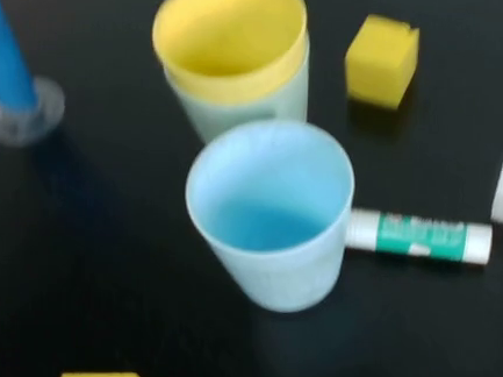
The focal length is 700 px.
Query: Which is physically smaller: the green label, or the light blue cup at x=268, y=189?
Result: The green label.
Query: In the image, going from the yellow cup at x=230, y=30 to the green label, is the direction up or down?
Result: Down.
Query: Someone wants to drag the yellow cup at x=230, y=30 to the green label. Do they drag it right or left in the picture?
Result: Right.
Query: Determine if the light blue cup at x=268, y=189 sits right or left of the green label in the picture.
Result: Left.
Query: Considering only the vertical axis of the image, is the yellow cup at x=230, y=30 down or up from the light blue cup at x=268, y=189?
Result: Up.
